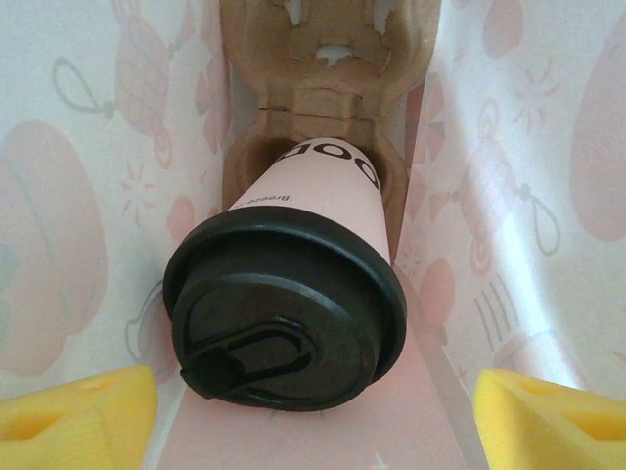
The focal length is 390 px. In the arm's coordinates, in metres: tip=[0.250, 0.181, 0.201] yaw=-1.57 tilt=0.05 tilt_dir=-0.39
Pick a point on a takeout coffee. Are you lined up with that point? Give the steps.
Takeout coffee: at (289, 304)
Where the gripper would land: (314, 321)
Gap right in the picture ≈ -0.008 m
Gap up in the picture ≈ 0.006 m
Picture right, in the arm's axes = (cos(yaw), sin(yaw)) = (cos(-1.57), sin(-1.57)) = (0.001, -1.000)
Picture up, in the arm's axes = (-sin(yaw), cos(yaw)) = (1.000, 0.001)
Move = gap right * picture right + gap up * picture up = -0.008 * (0.001, -1.000) + 0.006 * (1.000, 0.001) = (0.006, 0.008) m
New position = tip + move = (0.250, 0.181) + (0.006, 0.008) = (0.256, 0.189) m
Distance to move = sqrt(0.006^2 + 0.008^2) = 0.010 m
Lined up (within 0.02 m)? 0.010 < 0.02, so yes
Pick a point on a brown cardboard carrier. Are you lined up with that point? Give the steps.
Brown cardboard carrier: at (324, 59)
Where the gripper would land: (314, 321)
Gap right in the picture ≈ 0.007 m
Gap up in the picture ≈ 0.082 m
Picture right, in the arm's axes = (cos(yaw), sin(yaw)) = (cos(-1.57), sin(-1.57)) = (0.001, -1.000)
Picture up, in the arm's axes = (-sin(yaw), cos(yaw)) = (1.000, 0.001)
Move = gap right * picture right + gap up * picture up = 0.007 * (0.001, -1.000) + 0.082 * (1.000, 0.001) = (0.082, -0.007) m
New position = tip + move = (0.250, 0.181) + (0.082, -0.007) = (0.332, 0.174) m
Distance to move = sqrt(0.082^2 + (-0.007)^2) = 0.082 m
Lined up (within 0.02 m)? 0.082 >= 0.02, so no
